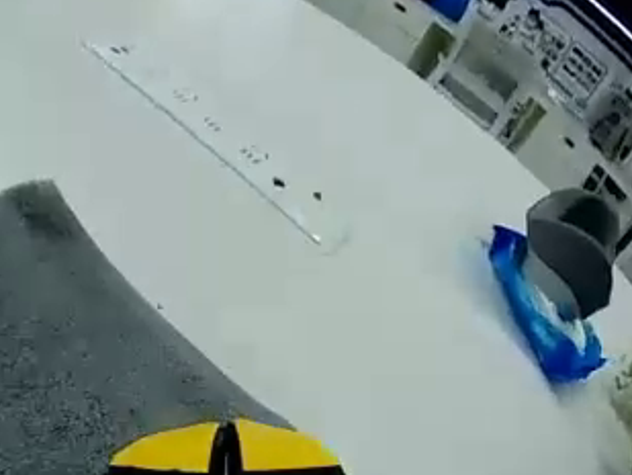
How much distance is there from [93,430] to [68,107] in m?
0.231

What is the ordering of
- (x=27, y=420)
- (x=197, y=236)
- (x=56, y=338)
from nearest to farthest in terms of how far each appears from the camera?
(x=27, y=420)
(x=56, y=338)
(x=197, y=236)

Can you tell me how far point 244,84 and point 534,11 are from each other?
6388 mm

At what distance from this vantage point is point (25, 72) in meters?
0.263

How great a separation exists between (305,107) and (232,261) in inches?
9.65

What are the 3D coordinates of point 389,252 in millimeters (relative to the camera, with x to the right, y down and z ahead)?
(58, 12, 335)

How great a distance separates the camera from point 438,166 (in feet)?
1.690

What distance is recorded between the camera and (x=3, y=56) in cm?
26.2

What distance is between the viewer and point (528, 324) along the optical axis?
1.190 ft

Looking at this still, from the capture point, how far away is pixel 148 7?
0.449m

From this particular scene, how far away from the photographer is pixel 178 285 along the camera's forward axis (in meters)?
0.216

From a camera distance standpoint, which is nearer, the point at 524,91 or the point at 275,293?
the point at 275,293

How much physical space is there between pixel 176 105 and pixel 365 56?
480 millimetres

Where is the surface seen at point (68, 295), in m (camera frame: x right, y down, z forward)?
(-0.105, 0.026, 0.163)

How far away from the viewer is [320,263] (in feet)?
0.936

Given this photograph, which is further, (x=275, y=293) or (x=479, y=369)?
(x=479, y=369)

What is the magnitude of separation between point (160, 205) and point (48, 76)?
15.6cm

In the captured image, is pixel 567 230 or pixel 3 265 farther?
pixel 567 230

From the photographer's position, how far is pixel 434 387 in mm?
264

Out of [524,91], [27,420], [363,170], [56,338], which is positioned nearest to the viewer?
[27,420]

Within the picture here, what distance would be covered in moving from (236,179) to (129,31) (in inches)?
9.11

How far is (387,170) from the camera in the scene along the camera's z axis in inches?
16.94

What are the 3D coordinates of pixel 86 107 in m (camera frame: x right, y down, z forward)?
(-0.162, -0.096, 0.271)
